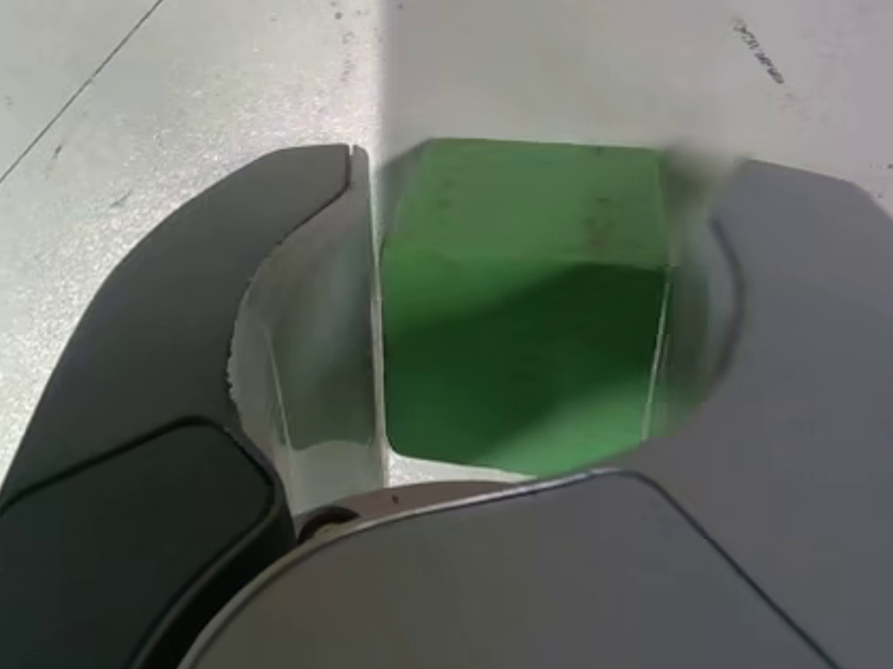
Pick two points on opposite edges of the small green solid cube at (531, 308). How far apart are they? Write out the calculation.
Physical size ≈ 3.6 cm
Edge pixels: (382, 301), (661, 315)
Apparent size = √((661 − 382)² + (315 − 301)²) = 279 px
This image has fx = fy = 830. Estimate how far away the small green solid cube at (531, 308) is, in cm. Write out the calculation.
Distance from the camera = focal length × physical size / apparent size = 830 × 3.6 / 279 = 10.7 cm
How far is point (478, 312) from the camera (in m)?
0.111
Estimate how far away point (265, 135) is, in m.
0.158
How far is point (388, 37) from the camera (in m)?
0.142
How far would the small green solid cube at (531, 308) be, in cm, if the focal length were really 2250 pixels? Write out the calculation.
Distance from the camera = focal length × physical size / apparent size = 2250 × 3.6 / 279 = 29.0 cm
